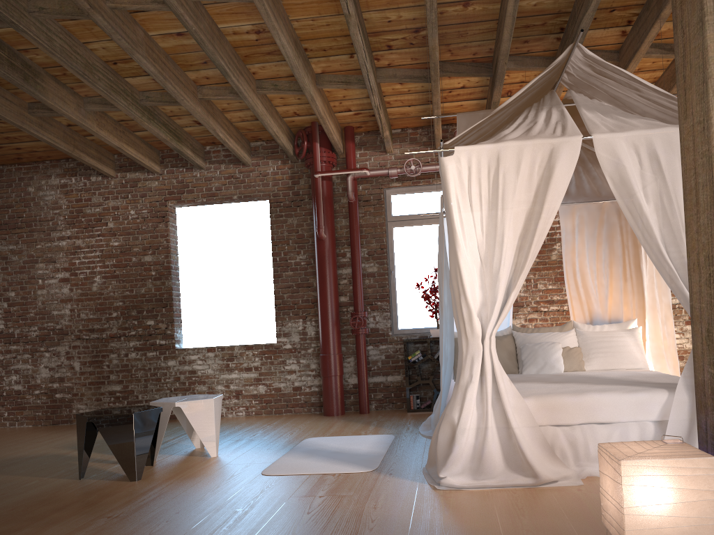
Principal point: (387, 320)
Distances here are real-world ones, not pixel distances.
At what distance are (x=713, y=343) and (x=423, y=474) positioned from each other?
7.68 ft

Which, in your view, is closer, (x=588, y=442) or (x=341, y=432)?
(x=588, y=442)

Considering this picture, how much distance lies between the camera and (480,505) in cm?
333

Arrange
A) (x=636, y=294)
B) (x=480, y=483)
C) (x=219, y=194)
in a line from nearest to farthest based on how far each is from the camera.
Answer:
(x=480, y=483) < (x=636, y=294) < (x=219, y=194)

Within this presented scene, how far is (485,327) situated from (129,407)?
285 cm

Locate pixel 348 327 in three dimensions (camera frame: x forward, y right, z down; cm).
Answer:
(745, -48, 8)

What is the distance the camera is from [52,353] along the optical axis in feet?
25.7

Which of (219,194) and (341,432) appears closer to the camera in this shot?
(341,432)

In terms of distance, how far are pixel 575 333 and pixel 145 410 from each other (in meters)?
3.83

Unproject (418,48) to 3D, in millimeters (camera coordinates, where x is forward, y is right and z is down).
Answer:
(5491, 261, -2433)

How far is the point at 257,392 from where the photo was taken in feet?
24.8

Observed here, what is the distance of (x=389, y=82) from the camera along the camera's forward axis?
19.3 feet

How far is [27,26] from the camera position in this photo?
4.42m

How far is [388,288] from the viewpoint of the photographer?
746cm

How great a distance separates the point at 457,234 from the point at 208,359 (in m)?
4.77

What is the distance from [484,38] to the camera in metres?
5.39

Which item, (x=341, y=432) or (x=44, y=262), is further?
(x=44, y=262)

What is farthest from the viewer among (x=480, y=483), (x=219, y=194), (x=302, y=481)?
(x=219, y=194)

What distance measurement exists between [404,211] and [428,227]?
358 millimetres

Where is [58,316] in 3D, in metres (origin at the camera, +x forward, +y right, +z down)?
(7.82, -4.19, -0.05)

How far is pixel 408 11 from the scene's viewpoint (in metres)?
4.90

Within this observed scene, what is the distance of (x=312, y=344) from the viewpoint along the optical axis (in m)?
7.49

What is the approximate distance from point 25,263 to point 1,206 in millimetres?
814
